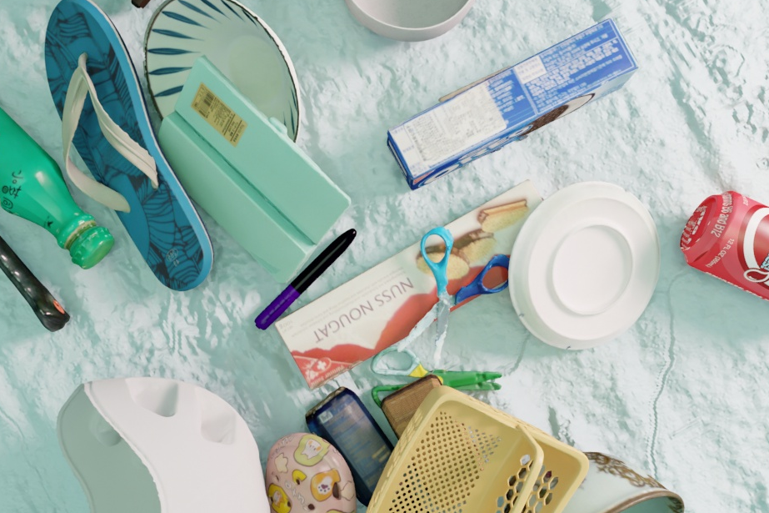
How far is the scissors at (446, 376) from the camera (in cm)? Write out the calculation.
Edge pixels: (371, 390), (502, 373)
True span across the view: about 12.6 cm
Apparent span = sqrt((502 - 371)^2 + (390 - 373)^2) = 132 px
Focal length: about 760 px
Depth = focal length * true span / apparent span = 760 * 12.6 / 132 = 72.5 cm
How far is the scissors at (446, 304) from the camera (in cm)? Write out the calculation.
Edge pixels: (446, 228), (400, 351)
True span across the view: about 11.8 cm
Apparent span = sqrt((446 - 400)^2 + (351 - 228)^2) = 131 px
Depth = focal length * true span / apparent span = 760 * 11.8 / 131 = 68.5 cm
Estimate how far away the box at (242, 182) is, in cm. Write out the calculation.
Edge pixels: (178, 97), (320, 241)
True span across the view: about 18.6 cm
Apparent span = sqrt((320 - 178)^2 + (241 - 97)^2) = 202 px
Depth = focal length * true span / apparent span = 760 * 18.6 / 202 = 70.0 cm
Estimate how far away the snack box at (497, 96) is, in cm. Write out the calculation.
Edge pixels: (395, 159), (629, 48)
True span across the view: about 23.9 cm
Apparent span = sqrt((629 - 395)^2 + (159 - 48)^2) = 259 px
Depth = focal length * true span / apparent span = 760 * 23.9 / 259 = 70.1 cm
